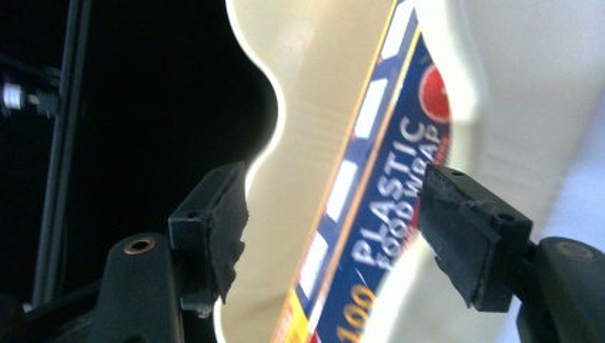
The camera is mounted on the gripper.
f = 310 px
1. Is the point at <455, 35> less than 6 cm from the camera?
No.
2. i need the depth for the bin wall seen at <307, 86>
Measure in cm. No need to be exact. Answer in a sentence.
Looking through the camera, the bin wall seen at <307, 86> is about 25 cm away.
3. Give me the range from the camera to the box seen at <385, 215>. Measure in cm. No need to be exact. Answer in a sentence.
The z-distance from the camera to the box seen at <385, 215> is 17 cm.
